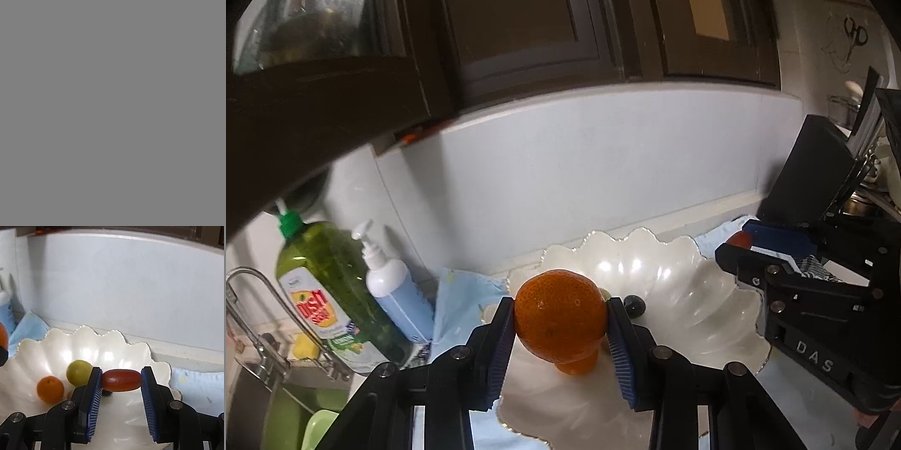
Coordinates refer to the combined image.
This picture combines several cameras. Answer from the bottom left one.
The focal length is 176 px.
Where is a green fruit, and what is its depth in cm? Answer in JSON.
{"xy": [79, 371], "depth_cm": 26.9}
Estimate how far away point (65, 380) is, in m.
0.293
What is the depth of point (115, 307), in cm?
32.6
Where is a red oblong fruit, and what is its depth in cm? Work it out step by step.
Location: (121, 379)
Opposite edges: (121, 369), (121, 392)
Size in the image = 392 − 369 = 23 px
Physical size ≈ 1.6 cm
Depth = focal length × physical size / size in the image = 176 × 1.6 / 23 = 12.2 cm
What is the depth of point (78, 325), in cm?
36.6
